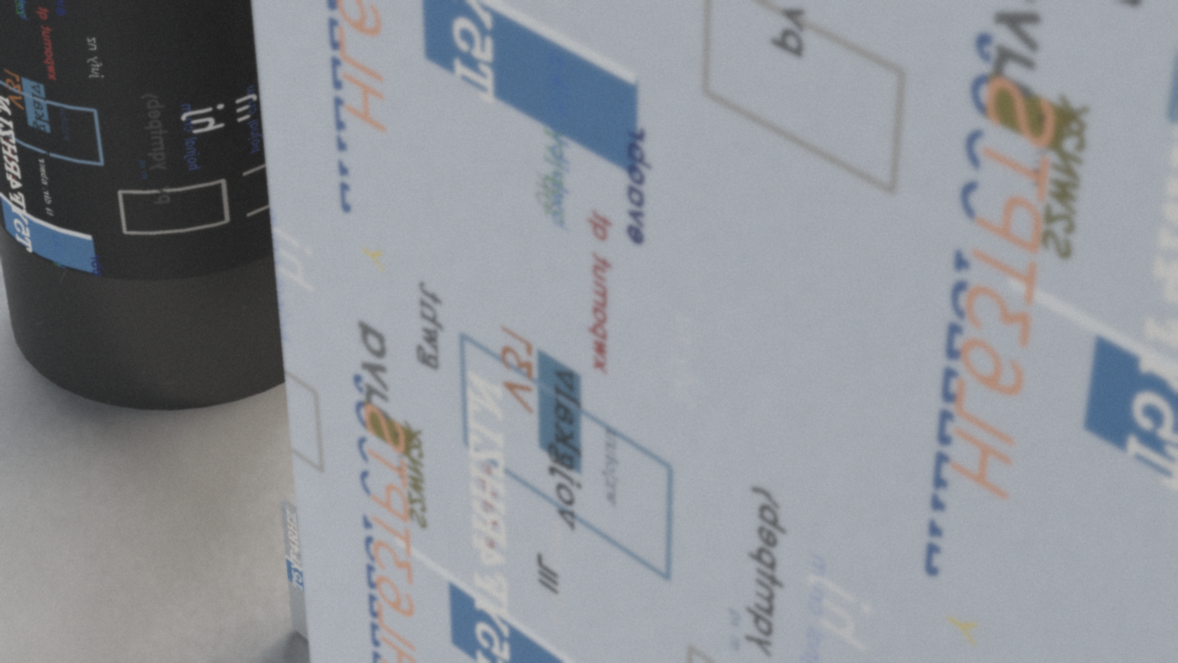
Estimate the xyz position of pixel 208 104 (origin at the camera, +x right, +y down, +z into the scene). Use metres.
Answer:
(-0.086, -0.052, 0.644)

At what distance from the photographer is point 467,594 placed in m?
0.43

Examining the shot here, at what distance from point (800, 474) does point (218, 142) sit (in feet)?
1.05

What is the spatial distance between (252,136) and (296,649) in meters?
0.12

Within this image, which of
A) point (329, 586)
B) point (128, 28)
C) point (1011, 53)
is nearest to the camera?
point (1011, 53)

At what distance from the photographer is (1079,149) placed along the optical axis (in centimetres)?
29.6

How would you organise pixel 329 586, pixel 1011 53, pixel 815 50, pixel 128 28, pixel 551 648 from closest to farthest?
pixel 1011 53
pixel 815 50
pixel 551 648
pixel 329 586
pixel 128 28

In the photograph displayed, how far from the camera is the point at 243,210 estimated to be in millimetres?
665

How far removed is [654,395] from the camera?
1.220 feet

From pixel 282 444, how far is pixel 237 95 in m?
0.09

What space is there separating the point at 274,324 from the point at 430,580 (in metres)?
0.26

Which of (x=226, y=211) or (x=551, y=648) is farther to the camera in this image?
(x=226, y=211)

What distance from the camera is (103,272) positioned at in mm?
670

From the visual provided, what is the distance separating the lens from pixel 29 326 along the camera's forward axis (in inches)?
27.51

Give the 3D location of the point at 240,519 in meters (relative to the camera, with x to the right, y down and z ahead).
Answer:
(-0.082, 0.044, 0.664)

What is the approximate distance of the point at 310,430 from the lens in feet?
1.46

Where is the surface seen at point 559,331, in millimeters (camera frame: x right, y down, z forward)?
(-4, 0, 381)

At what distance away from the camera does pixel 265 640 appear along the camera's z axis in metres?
0.63

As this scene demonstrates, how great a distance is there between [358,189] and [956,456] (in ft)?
0.35

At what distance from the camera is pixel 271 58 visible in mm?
402

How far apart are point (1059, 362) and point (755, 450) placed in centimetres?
5.9

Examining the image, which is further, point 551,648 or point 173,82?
point 173,82
